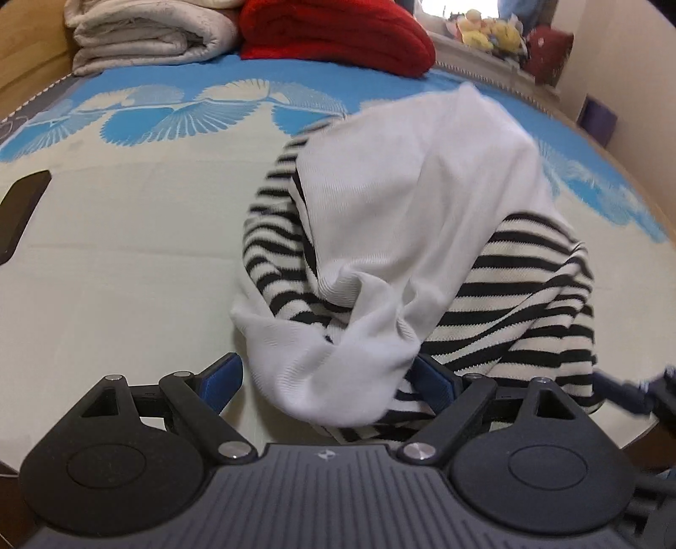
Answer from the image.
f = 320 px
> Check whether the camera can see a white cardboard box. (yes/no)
no
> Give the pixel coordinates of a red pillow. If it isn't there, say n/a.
(333, 33)
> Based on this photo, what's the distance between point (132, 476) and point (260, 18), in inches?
36.8 inches
